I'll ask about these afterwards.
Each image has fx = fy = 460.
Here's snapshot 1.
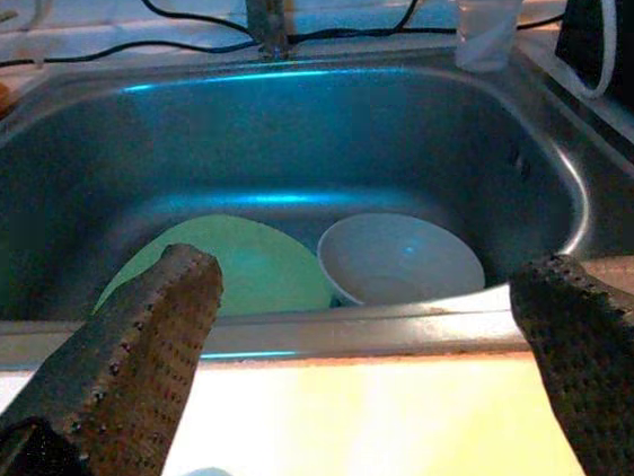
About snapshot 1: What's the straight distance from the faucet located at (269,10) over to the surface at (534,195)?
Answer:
Roughly 33.0 cm.
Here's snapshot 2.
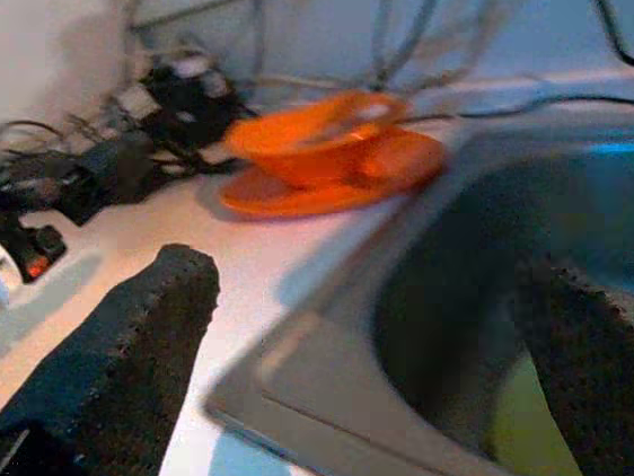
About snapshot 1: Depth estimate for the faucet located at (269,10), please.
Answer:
Roughly 47.5 cm.
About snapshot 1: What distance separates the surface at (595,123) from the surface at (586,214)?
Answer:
Roughly 12.0 cm.
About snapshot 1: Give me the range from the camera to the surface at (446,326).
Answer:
Roughly 20.1 cm.
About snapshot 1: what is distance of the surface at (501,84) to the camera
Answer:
Roughly 42.7 cm.
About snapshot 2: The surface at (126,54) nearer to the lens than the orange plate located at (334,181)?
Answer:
No.
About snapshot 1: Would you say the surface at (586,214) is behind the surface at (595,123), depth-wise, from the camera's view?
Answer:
No.
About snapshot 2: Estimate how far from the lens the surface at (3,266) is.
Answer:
Roughly 25.7 cm.
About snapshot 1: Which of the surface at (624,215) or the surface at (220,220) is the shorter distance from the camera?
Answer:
The surface at (624,215).
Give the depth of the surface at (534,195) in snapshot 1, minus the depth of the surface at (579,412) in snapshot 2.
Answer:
26.7 cm.
